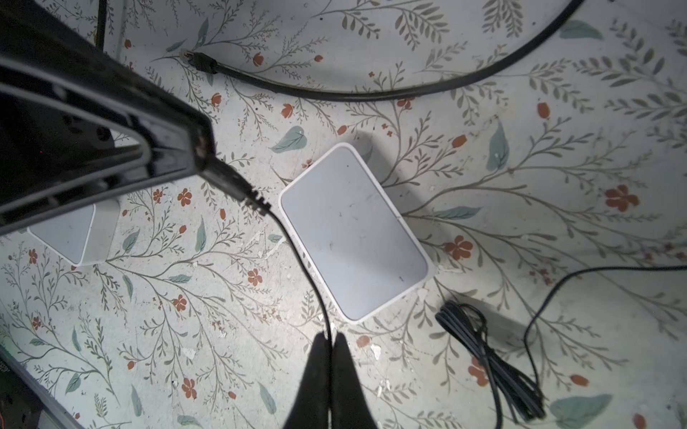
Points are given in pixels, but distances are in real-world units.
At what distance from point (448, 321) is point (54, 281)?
43.6cm

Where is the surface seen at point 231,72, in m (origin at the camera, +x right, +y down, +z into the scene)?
(-0.090, -0.116, 0.217)

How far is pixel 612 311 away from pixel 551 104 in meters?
0.120

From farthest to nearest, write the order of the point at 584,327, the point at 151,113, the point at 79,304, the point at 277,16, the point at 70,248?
the point at 79,304
the point at 70,248
the point at 277,16
the point at 584,327
the point at 151,113

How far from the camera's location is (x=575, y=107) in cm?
14.7

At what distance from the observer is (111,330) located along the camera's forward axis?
26.0 cm

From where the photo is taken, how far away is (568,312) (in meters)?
0.145

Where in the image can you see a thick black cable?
(371,95)

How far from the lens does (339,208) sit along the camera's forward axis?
167mm

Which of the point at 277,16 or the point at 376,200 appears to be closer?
the point at 376,200

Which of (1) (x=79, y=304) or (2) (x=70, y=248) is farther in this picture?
(1) (x=79, y=304)

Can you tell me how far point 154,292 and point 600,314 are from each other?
353 mm

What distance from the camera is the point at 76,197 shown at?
0.076 metres

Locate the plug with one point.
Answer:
(232,183)

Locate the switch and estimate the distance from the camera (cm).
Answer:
(353, 230), 16.3 cm

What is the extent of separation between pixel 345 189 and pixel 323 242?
38 millimetres

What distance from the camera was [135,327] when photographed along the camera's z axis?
9.86 inches

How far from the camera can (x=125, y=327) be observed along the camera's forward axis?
25.5cm

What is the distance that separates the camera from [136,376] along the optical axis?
0.247m

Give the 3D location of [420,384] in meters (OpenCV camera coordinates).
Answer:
(0.062, 0.114, 0.168)
